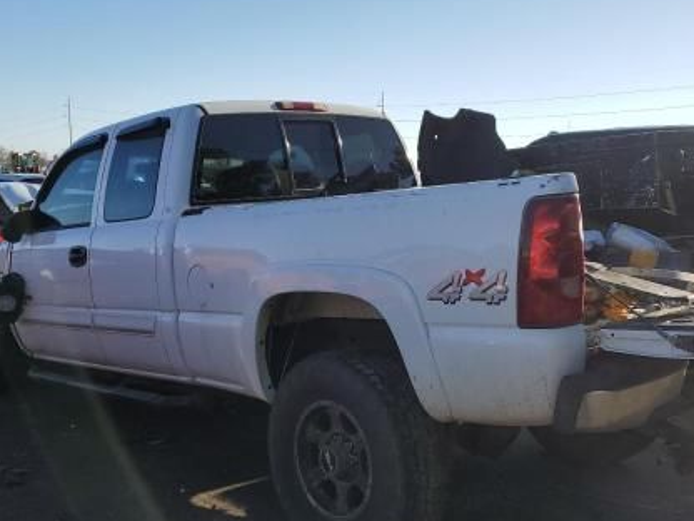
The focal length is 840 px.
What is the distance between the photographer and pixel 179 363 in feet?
15.3

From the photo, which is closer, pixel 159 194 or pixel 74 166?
pixel 159 194

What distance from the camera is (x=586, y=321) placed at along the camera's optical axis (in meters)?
3.40

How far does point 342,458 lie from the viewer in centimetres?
366

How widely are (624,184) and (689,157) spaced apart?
0.67 m

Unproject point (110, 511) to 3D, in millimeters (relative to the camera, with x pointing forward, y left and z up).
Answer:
(4408, 1232, -1313)

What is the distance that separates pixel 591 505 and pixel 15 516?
2.98m

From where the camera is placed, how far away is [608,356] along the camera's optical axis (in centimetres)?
308

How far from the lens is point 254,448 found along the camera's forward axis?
546 cm

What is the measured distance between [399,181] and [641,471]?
2.37m

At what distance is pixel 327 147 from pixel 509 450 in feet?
7.24

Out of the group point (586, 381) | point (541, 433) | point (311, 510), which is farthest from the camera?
point (541, 433)

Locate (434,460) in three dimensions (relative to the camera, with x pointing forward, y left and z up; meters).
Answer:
(3.41, -0.36, -0.82)

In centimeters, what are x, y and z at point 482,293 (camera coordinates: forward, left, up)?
(308, -50, -12)

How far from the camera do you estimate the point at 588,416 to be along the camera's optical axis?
9.48 feet

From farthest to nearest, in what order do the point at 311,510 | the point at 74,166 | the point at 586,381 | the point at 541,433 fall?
1. the point at 74,166
2. the point at 541,433
3. the point at 311,510
4. the point at 586,381

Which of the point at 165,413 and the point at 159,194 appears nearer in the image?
the point at 159,194

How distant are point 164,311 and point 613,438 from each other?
244 centimetres

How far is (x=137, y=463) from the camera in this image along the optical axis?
5207 mm

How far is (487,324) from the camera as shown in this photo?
3081 mm

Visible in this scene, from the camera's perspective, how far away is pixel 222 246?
4.18 m

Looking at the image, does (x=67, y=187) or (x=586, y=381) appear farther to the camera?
(x=67, y=187)

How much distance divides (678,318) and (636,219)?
2.41 meters
